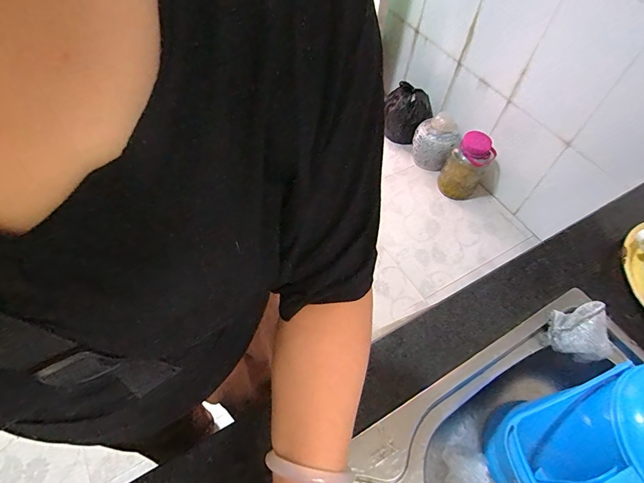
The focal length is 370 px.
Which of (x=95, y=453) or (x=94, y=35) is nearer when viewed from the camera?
(x=94, y=35)

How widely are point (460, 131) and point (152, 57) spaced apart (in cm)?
180.1

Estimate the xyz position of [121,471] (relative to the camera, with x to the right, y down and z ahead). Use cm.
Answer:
(-55.5, 63.9, 102.3)

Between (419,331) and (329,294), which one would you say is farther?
(419,331)

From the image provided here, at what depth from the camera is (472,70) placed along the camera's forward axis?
160.0 centimetres

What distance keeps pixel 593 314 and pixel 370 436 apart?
1.318ft

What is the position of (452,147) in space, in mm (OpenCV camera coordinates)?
(600, -428, 1667)

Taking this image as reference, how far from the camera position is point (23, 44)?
0.12 m

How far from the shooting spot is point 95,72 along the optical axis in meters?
0.13

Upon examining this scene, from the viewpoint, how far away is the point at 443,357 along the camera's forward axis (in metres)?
0.53

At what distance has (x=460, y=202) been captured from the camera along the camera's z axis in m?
1.75

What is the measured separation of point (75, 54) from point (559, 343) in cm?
65.5

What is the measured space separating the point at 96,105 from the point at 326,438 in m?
0.26

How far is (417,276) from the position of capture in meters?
1.50

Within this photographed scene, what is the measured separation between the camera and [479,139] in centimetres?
165.1

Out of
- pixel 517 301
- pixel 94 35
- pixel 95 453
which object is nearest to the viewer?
pixel 94 35

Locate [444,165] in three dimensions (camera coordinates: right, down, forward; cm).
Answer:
(58.0, -35.6, 172.0)

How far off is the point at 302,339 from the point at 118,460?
107.2 cm

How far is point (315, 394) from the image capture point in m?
0.28

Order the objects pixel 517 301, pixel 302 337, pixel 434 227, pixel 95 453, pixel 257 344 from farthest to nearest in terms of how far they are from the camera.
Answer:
pixel 434 227 → pixel 95 453 → pixel 517 301 → pixel 257 344 → pixel 302 337

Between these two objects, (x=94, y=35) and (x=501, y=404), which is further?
(x=501, y=404)

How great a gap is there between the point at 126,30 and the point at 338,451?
0.943ft

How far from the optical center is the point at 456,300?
1.925 ft
